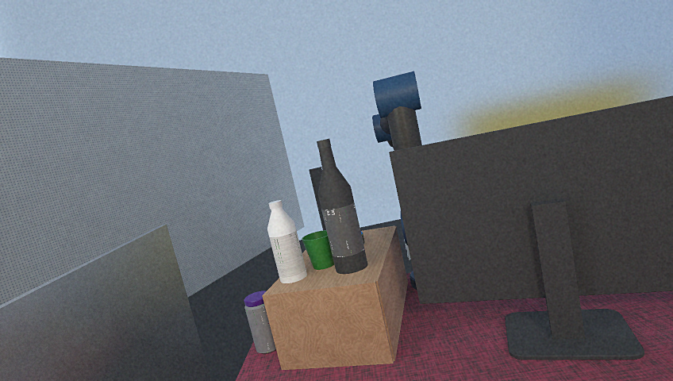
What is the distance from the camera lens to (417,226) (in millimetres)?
844

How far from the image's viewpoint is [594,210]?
0.728 metres

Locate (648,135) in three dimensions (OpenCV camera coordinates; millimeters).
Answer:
(530, -94, 677)

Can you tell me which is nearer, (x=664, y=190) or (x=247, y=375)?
(x=664, y=190)

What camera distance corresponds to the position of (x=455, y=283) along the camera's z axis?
2.765 ft

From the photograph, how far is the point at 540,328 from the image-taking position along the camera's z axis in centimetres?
81.8

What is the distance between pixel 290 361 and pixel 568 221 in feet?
2.106

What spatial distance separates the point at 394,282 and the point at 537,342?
0.338 m

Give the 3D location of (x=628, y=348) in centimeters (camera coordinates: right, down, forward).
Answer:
(51.6, 27.8, 70.2)

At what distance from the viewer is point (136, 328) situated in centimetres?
103.5

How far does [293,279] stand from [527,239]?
19.76 inches

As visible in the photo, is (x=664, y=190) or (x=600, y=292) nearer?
(x=664, y=190)

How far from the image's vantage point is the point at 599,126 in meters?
0.698

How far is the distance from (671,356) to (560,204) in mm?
306

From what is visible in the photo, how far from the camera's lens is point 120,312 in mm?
987

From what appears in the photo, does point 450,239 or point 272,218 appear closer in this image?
point 450,239

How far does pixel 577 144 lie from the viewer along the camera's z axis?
71.5 centimetres

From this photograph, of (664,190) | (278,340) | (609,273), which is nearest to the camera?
(664,190)

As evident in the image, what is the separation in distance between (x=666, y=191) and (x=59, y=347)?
3.811 feet

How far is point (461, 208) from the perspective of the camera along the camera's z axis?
0.806 meters

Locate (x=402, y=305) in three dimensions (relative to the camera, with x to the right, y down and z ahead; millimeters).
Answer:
(176, 304, 1054)

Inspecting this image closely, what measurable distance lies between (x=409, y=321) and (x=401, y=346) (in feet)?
0.365

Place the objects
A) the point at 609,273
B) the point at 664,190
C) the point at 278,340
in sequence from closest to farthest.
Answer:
the point at 664,190 → the point at 609,273 → the point at 278,340
